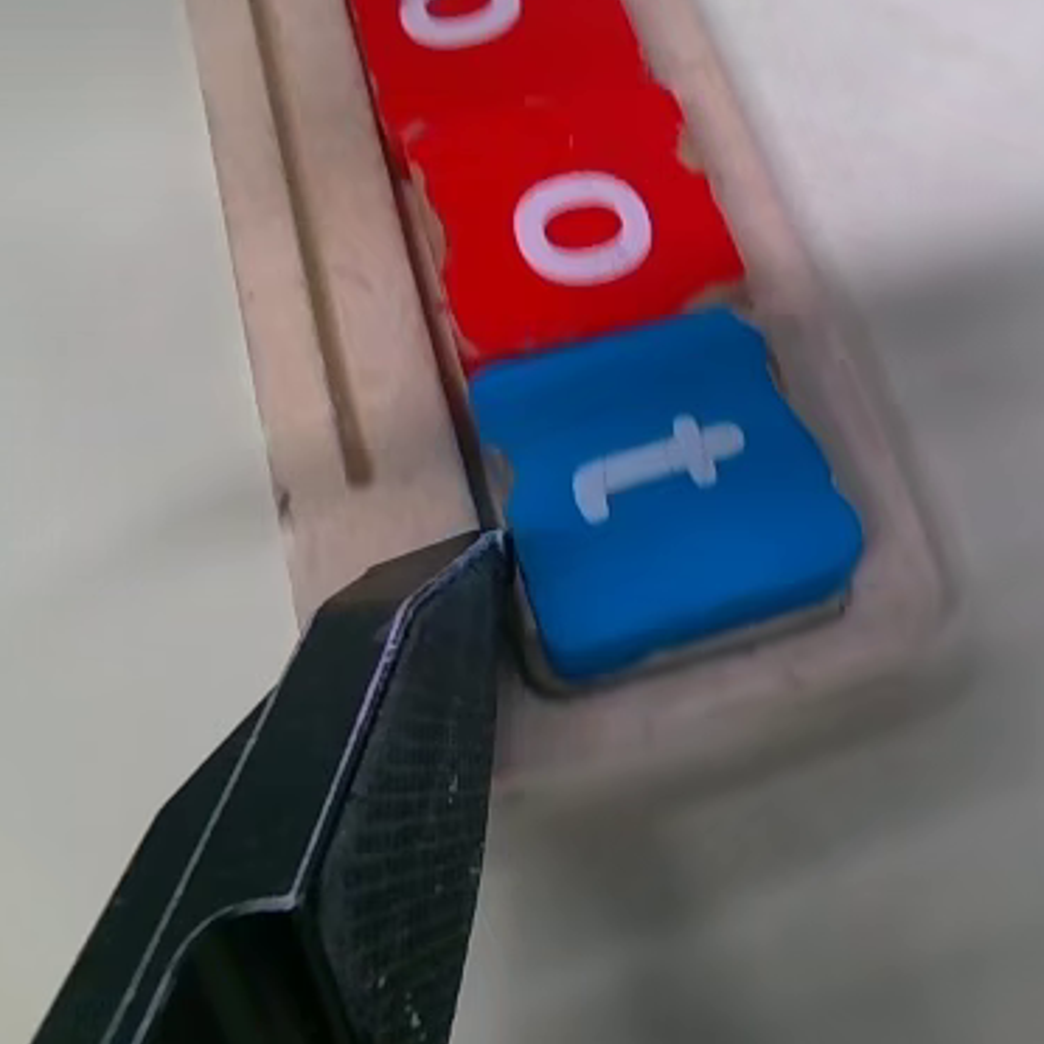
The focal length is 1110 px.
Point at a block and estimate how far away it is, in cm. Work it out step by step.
Position in the image: (677, 509)
Edges: (628, 335), (716, 639)
Span in pixels = √((716 − 628)² + (639 − 335)²) = 316 px
True span ≈ 3.0 cm
Distance = focal length × true span / span in pixels = 1110 × 3.0 / 316 = 10.5 cm
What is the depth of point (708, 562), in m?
0.096
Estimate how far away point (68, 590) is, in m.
0.106
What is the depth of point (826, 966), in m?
0.095
